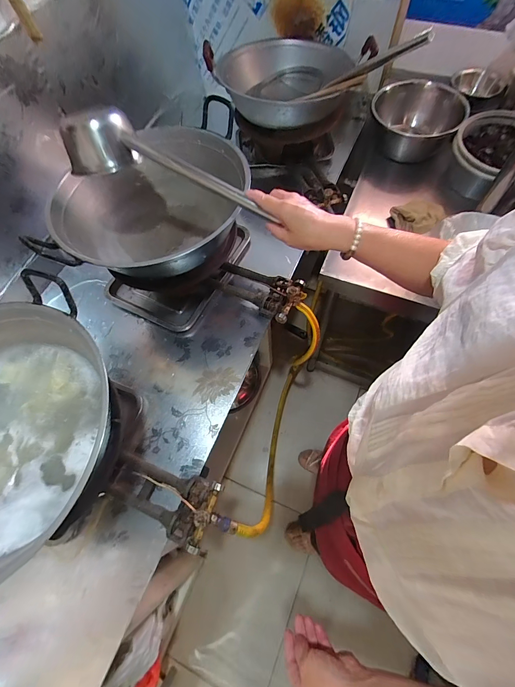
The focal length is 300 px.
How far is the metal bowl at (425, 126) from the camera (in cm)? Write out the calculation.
Edge pixels: (371, 113), (469, 113)
Physical size ~ 29.1 cm
Size in pixels = 469 - 371 = 98 px
Depth = focal length * physical size / size in pixels = 300 * 29.1 / 98 = 89.1 cm
